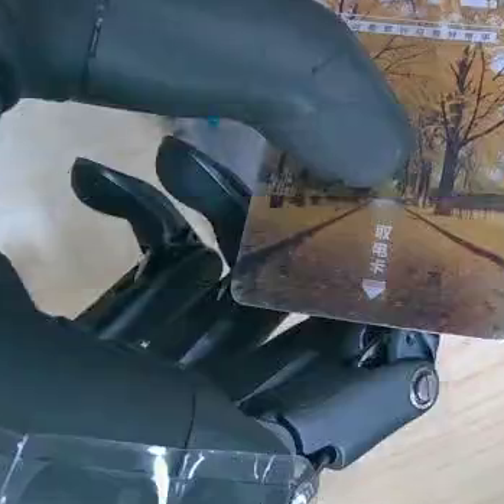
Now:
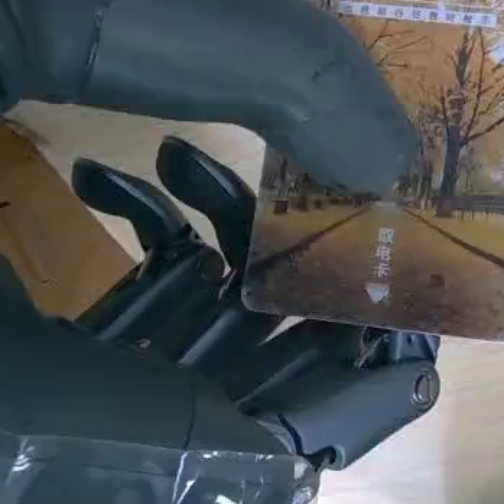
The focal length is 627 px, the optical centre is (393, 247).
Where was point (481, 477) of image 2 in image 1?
out of view
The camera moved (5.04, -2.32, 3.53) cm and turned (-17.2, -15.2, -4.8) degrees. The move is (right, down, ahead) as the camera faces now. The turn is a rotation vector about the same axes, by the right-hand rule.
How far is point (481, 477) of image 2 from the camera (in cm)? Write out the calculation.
Same point in image 1: out of view, so can't triangulate
Depth by eye ≈ 33.0 cm
